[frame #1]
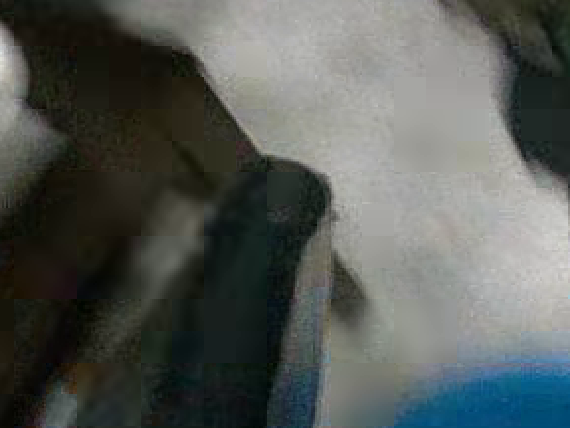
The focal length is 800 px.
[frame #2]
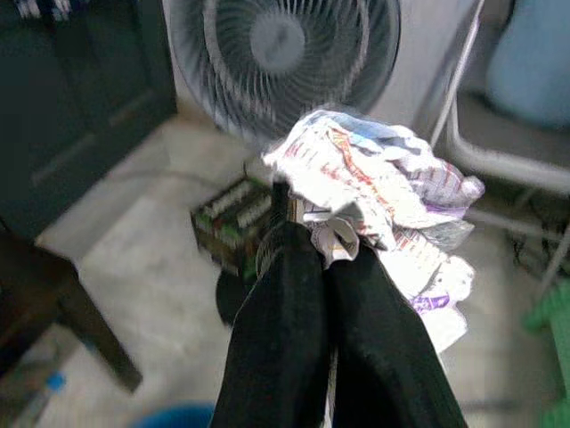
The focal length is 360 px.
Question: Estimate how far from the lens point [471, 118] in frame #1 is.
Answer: 80.9cm

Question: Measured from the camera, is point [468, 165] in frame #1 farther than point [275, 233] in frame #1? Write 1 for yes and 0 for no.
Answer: 1

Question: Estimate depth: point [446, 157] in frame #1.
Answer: 80.4cm

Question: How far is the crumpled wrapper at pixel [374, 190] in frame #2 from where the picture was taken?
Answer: 8.9cm

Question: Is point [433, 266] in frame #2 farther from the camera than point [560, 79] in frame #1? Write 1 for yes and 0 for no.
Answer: 0

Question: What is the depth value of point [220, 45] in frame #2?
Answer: 41.9cm

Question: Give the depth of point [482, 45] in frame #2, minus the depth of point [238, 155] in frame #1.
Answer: 40.3cm

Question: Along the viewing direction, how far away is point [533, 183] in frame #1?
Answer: 76.8cm

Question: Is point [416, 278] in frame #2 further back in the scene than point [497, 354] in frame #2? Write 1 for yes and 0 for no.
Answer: 0

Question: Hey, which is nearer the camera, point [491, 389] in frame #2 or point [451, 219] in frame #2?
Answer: point [451, 219] in frame #2

